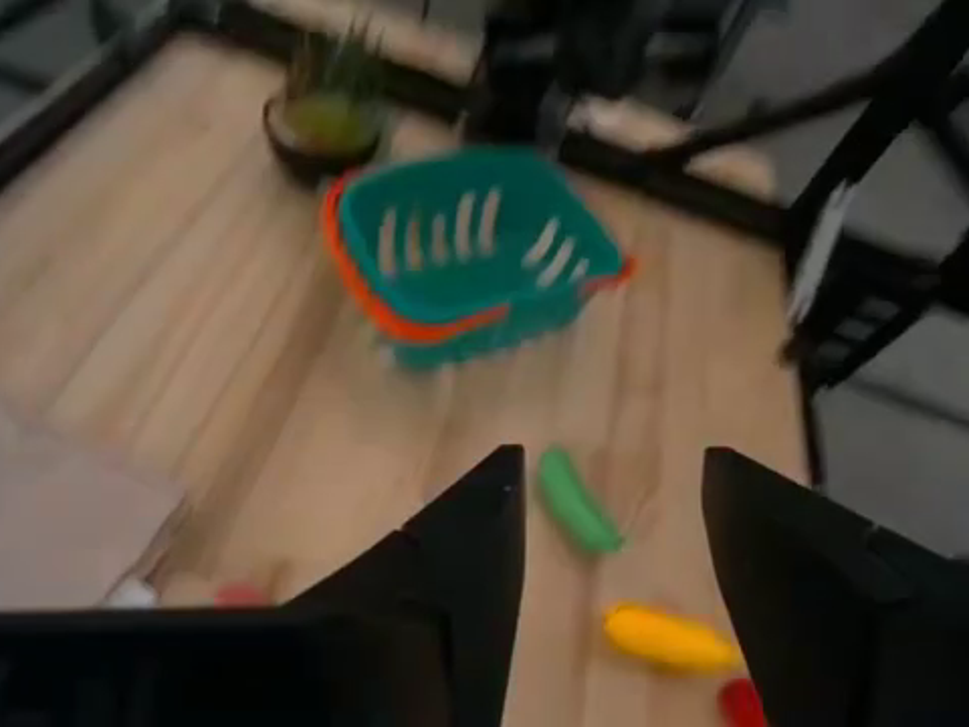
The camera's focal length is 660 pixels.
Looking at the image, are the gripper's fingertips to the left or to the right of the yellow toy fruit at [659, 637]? Left.
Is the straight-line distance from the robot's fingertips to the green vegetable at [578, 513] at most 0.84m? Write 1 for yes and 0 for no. 1
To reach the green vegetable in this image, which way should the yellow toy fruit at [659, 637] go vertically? Up.
